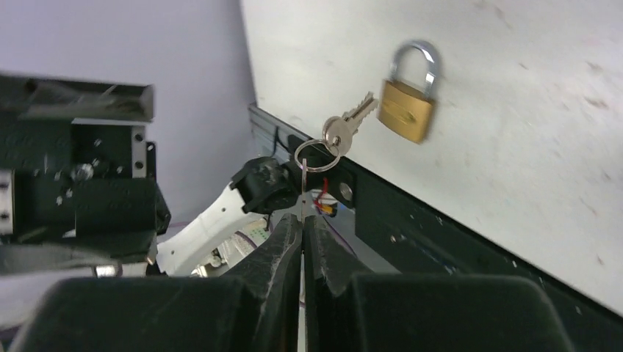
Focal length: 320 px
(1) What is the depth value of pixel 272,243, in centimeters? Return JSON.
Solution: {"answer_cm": 9.9}
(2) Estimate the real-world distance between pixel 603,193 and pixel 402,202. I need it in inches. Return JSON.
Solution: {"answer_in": 8.4}
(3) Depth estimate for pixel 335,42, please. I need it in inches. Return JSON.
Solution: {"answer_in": 16.8}
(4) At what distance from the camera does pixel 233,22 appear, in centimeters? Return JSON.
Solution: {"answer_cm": 67.2}
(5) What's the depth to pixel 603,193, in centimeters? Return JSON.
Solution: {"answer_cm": 23.1}
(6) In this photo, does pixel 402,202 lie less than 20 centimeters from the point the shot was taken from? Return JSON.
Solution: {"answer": false}
